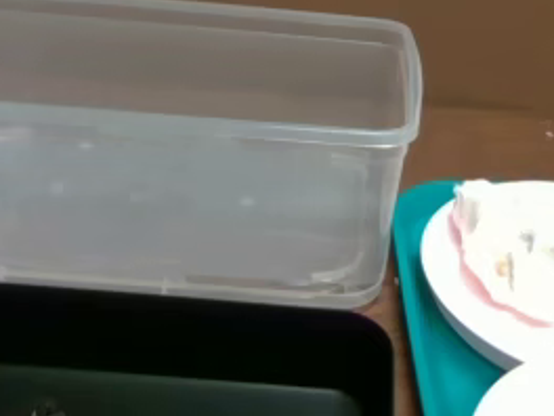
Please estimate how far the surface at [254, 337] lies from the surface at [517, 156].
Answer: 29.4 cm
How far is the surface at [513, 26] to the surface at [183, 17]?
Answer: 27.1 cm
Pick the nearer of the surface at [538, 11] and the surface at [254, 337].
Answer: the surface at [254, 337]
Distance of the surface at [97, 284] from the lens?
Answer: 37.0 cm
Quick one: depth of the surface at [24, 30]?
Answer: 49.2 cm
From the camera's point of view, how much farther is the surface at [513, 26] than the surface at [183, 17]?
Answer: 7.5 cm
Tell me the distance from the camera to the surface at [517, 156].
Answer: 50.8 cm
